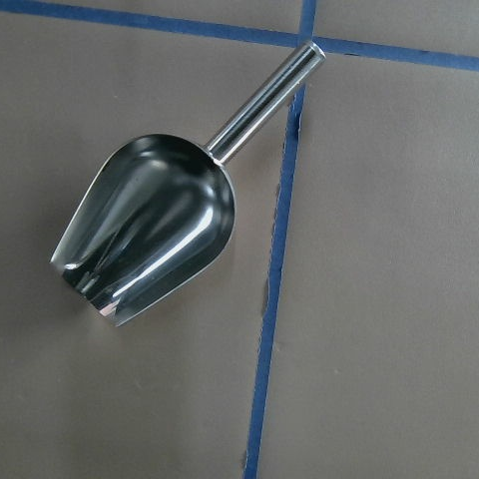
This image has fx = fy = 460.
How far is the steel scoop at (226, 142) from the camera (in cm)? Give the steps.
Real size ≈ 23.6 cm
Opposite edges: (77, 292), (319, 50)
Apparent size = √((319 - 77)² + (292 - 50)²) = 342 px
Distance = focal length × real size / apparent size = 460 × 23.6 / 342 = 31.7 cm
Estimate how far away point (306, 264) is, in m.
0.351
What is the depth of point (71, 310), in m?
0.351
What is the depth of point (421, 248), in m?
0.352
